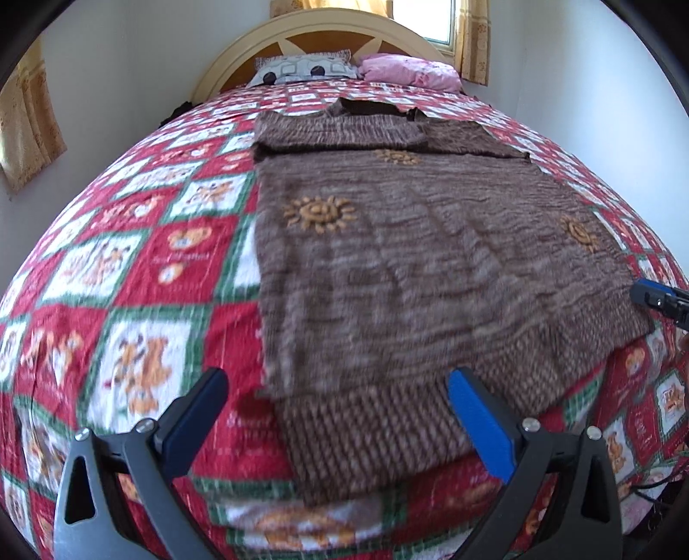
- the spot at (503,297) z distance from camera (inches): 5.3
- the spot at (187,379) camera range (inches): 4.4
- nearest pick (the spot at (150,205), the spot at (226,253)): spot at (226,253)
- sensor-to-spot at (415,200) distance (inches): 8.0
